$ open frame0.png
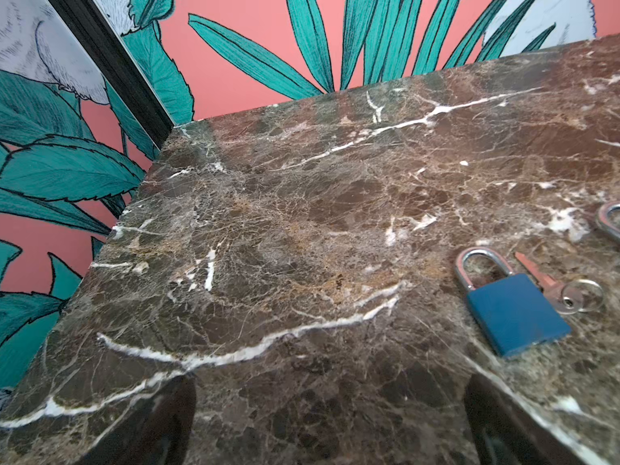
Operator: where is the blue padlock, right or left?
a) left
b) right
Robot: b
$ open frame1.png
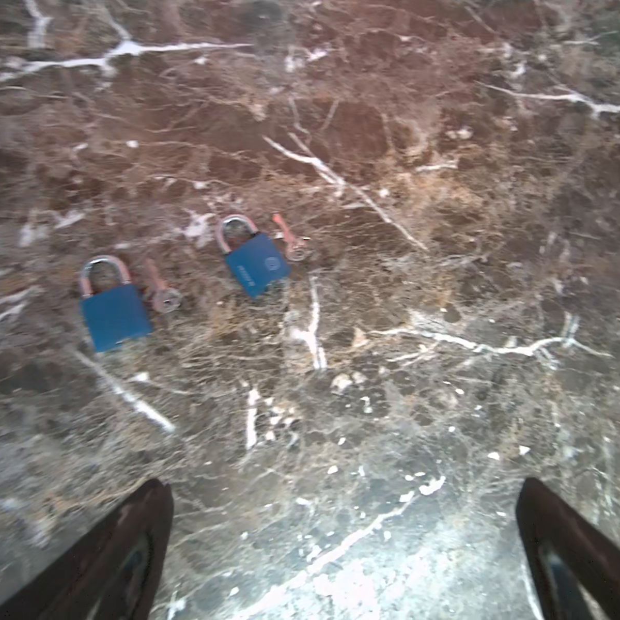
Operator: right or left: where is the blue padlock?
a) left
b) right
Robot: a
